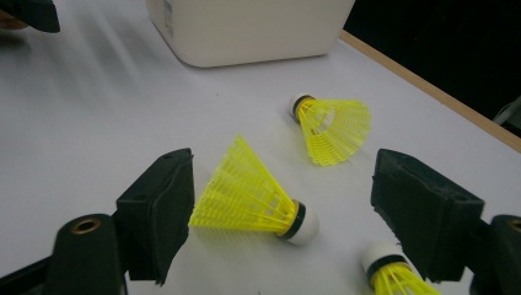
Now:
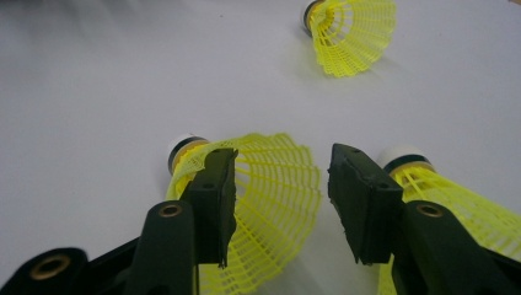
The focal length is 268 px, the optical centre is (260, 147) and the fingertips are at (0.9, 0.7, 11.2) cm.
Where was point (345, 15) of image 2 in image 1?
[328, 111]
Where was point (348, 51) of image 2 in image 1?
[330, 141]
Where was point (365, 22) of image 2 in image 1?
[345, 120]
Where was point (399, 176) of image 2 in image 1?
[386, 274]
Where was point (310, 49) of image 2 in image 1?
[297, 135]
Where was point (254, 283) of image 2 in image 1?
out of view
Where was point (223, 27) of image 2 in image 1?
[220, 106]
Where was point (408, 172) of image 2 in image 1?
[392, 271]
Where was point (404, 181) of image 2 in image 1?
[391, 280]
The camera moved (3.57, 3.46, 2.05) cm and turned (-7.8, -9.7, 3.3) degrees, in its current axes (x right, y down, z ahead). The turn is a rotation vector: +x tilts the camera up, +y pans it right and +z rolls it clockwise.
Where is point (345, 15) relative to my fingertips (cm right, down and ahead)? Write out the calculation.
Match in image 1: (328, 111)
Lens distortion: small
Without the rotation = (328, 111) rotated by (7.8, 9.7, -3.3) degrees = (378, 64)
Shift in y = 64 - 15 = 49 px
Pixels from centre = 64 - 147 = -83 px
Depth = (focal length · move down - pixels from centre · move ahead) / shift = (268 · 3.46 - (-83) · 2.05) / 49 = (927.28 - (-170.15)) / 49 = 1097.43 / 49 = 22.4 cm
Right of the camera = (x - centre x) · depth / focal length = (345 - 260) · 22.4 / 268 = 7.1 cm
Down from the camera = (y - centre y) · depth / focal length = (15 - 147) · 22.4 / 268 = -11.0 cm
Offset = (right, down, depth) - fingertips = (7.1, -11.0, 22.4) - (0.9, 0.7, 11.2) = (6.2, -11.7, 11.2) cm
If I closed now, would that point be between the fingertips? no
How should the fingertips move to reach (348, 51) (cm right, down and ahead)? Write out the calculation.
Match in image 1: (330, 141)
Lens distortion: small
Without the rotation = (330, 141) rotated by (7.8, 9.7, -3.3) degrees = (381, 97)
Shift in y = 97 - 51 = 46 px
Pixels from centre = 97 - 147 = -50 px
Depth = (focal length · move down - pixels from centre · move ahead) / shift = (268 · 3.46 - (-50) · 2.05) / 46 = (927.28 - (-102.5)) / 46 = 1029.78 / 46 = 22.4 cm
Right of the camera = (x - centre x) · depth / focal length = (348 - 260) · 22.4 / 268 = 7.4 cm
Down from the camera = (y - centre y) · depth / focal length = (51 - 147) · 22.4 / 268 = -8.0 cm
Offset = (right, down, depth) - fingertips = (7.4, -8.0, 22.4) - (0.9, 0.7, 11.2) = (6.5, -8.7, 11.2) cm
If I closed now, would that point be between the fingertips? no
